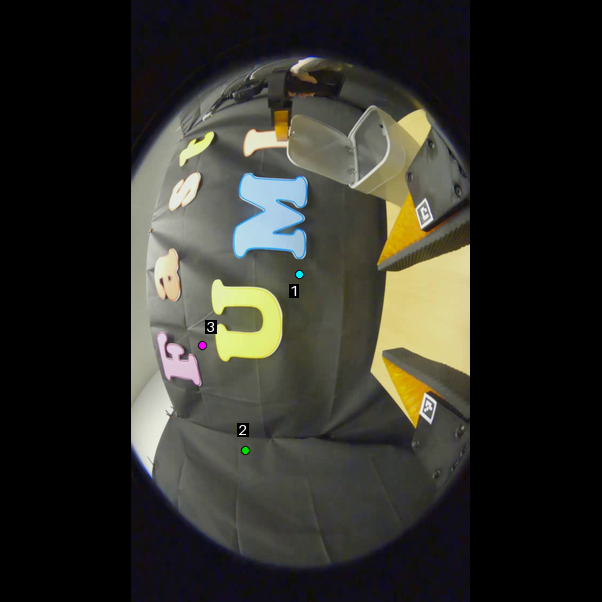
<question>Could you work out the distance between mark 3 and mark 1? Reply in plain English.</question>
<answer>Straight line: 66.6 cm.</answer>
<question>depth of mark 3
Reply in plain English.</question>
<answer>73.8 cm or so.</answer>
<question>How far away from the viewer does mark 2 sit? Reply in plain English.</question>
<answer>Somewhere near 64.2 cm.</answer>
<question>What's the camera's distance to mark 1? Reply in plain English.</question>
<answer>72.3 cm.</answer>
